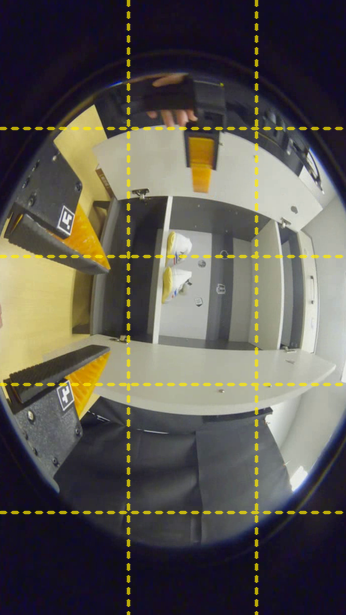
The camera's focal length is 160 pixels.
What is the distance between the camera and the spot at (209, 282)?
26.6 inches
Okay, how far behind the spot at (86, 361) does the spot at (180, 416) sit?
30.5 inches
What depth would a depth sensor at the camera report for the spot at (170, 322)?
26.8 inches
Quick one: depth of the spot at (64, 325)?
14.5 inches
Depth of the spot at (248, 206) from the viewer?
15.5 inches
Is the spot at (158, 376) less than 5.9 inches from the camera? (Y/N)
N
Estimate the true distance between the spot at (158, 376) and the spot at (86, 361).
5.6 inches
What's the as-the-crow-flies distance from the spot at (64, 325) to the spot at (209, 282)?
25.6 inches
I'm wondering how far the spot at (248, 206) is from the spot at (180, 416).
46.7 inches
